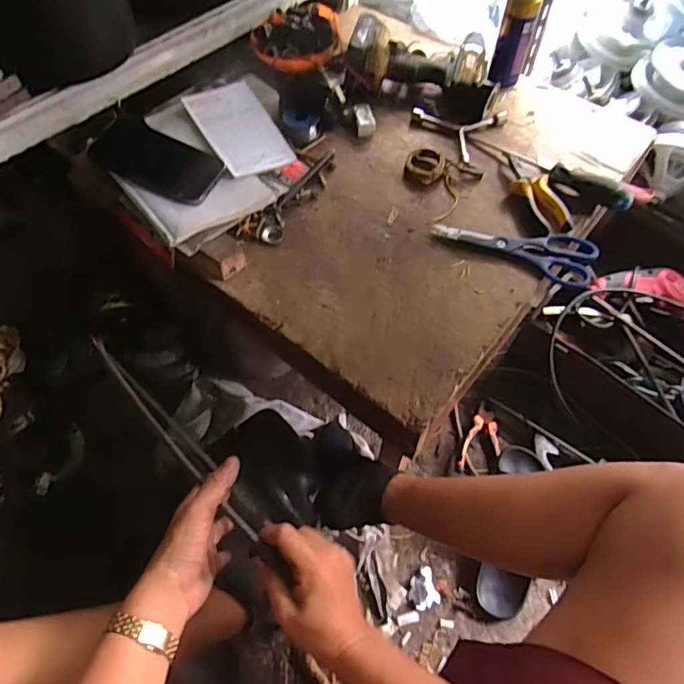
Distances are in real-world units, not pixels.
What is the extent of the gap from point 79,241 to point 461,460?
0.72 metres

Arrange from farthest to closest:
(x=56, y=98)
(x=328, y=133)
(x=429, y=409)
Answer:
(x=328, y=133)
(x=56, y=98)
(x=429, y=409)

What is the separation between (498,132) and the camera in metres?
0.80

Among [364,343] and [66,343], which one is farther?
[66,343]

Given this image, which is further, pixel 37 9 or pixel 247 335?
pixel 247 335

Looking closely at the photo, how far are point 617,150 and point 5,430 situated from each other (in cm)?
101.3

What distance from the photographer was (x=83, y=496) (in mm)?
823

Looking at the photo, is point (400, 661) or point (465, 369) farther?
point (465, 369)

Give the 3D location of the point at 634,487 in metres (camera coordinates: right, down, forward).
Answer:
(0.275, 0.136, 0.480)

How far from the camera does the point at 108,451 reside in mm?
848

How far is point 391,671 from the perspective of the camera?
0.40 m

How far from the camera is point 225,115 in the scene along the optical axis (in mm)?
703

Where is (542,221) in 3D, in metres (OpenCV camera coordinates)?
(0.268, -0.162, 0.682)

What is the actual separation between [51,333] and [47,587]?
1.279 ft

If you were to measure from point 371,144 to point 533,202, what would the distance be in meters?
0.25

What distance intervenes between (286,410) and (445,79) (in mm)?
589

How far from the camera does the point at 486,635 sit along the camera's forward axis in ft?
2.35

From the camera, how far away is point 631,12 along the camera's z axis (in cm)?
92.0

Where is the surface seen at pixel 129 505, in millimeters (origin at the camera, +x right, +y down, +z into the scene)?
(-342, 263, 822)

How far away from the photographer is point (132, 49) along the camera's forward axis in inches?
28.06

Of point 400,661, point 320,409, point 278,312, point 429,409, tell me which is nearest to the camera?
point 400,661

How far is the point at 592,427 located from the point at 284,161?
2.076 ft

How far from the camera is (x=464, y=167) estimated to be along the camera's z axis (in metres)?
0.74
